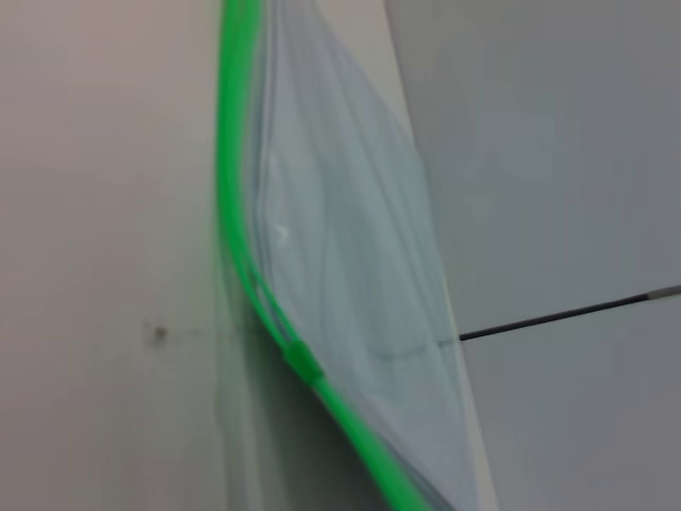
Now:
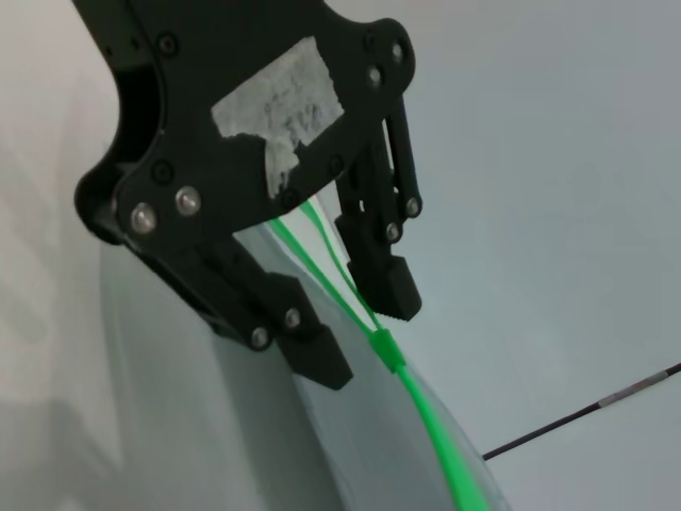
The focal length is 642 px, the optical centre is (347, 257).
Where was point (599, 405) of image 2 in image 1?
[651, 294]
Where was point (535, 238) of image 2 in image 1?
[629, 110]
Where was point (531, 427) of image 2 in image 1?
[567, 305]
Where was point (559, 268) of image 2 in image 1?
[647, 146]
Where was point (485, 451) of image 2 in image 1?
[508, 321]
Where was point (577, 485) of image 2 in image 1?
[601, 370]
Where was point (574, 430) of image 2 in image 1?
[614, 315]
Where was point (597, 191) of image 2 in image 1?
out of view
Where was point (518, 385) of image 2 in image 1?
[565, 261]
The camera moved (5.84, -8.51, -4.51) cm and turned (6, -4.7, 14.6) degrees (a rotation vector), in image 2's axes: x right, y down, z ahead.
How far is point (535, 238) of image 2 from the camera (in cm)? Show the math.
Same point in image 1: (629, 110)
Lens distortion: small
Without the rotation = (629, 110) rotated by (-6, 4.7, -14.6) degrees = (647, 101)
Shift in y = 101 − 238 = -137 px
Pixels from centre = 101 − 257 = -156 px
Depth = (focal length × move down − pixels from centre × move ahead) ÷ shift = (642 × (-8.51) − (-156) × (-4.51)) ÷ (-137) = (-5463.42 − 703.56) ÷ (-137) = -6166.98 ÷ (-137) = 45.0 cm
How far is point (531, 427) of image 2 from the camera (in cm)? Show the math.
Same point in image 1: (567, 305)
Lens distortion: small
Without the rotation = (567, 305) rotated by (-6, 4.7, -14.6) degrees = (643, 309)
Shift in y = 309 − 427 = -118 px
Pixels from centre = 309 − 257 = 52 px
Depth = (focal length × move down − pixels from centre × move ahead) ÷ shift = (642 × (-8.51) − 52 × (-4.51)) ÷ (-118) = (-5463.42 − (-234.52)) ÷ (-118) = -5228.9 ÷ (-118) = 44.3 cm
